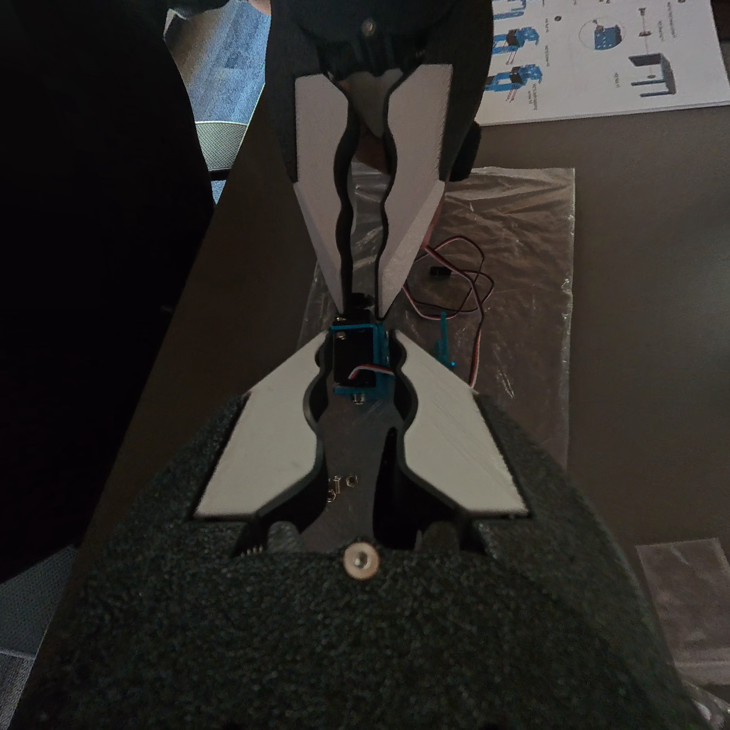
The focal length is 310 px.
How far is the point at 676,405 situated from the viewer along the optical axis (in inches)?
6.94

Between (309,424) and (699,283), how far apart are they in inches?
10.12

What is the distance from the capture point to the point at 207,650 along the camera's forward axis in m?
0.042

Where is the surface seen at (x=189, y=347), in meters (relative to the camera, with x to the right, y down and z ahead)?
(-0.130, -0.013, 0.227)

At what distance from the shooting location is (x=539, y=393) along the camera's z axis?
188 millimetres

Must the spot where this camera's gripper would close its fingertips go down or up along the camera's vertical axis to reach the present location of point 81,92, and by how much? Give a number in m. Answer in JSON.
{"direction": "up", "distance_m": 0.149}

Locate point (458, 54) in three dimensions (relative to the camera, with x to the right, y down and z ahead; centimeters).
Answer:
(3.6, -11.9, 11.7)

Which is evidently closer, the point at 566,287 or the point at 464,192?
the point at 566,287

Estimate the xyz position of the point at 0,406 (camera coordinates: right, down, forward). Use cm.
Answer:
(-21.4, 2.4, 18.0)

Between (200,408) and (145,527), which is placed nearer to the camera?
(145,527)

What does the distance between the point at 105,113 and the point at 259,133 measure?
0.367ft

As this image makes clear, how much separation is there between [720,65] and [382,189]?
0.262m

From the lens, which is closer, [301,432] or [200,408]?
[301,432]

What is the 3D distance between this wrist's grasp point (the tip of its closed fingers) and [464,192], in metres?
0.157

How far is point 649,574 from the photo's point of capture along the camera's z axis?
0.519 ft

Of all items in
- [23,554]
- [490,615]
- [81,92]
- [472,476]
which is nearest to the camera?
[490,615]

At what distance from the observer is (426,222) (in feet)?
0.441

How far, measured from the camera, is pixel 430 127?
0.124 m

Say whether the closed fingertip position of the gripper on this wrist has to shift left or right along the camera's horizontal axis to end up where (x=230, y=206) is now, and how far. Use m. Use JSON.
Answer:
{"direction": "left", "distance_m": 0.111}

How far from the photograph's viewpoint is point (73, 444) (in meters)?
0.221

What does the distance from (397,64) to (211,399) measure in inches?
8.37

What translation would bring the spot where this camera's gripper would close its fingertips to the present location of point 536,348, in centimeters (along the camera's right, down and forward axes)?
(11.0, 0.4, 4.2)

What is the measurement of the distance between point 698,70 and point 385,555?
1.280 feet

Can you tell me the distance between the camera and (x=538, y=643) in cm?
4.3

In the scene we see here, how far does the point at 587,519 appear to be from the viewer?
62 mm

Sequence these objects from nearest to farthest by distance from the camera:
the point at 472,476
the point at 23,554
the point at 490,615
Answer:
the point at 490,615 → the point at 472,476 → the point at 23,554

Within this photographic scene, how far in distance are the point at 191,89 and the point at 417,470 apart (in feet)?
6.704
